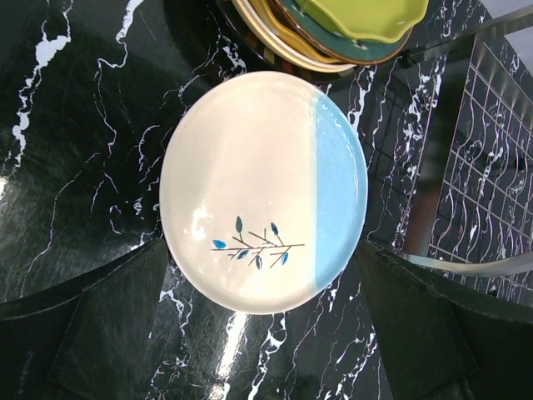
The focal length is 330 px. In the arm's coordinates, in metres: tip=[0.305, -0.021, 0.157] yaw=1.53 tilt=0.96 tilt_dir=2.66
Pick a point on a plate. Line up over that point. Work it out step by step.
Plate: pixel (263, 190)
Going straight down, the gripper lands at: (185, 223)
Gap right in the image ≈ 0.069 m
Gap up in the image ≈ 0.026 m
Image right, in the arm's axes = (cos(yaw), sin(yaw)) = (cos(1.53), sin(1.53)) = (0.041, 0.999)
Image up, in the arm's axes = (-sin(yaw), cos(yaw)) = (-0.999, 0.041)
Move = gap right × image right + gap up × image up = 0.069 × (0.041, 0.999) + 0.026 × (-0.999, 0.041) = (-0.023, 0.070) m
Goal = tip + move = (0.305, -0.021) + (-0.023, 0.070) = (0.282, 0.049) m
Length of the move = √((-0.023)² + 0.070²) = 0.074 m
Lined up before moving (within 0.02 m)? 0.074 ≥ 0.02, so no
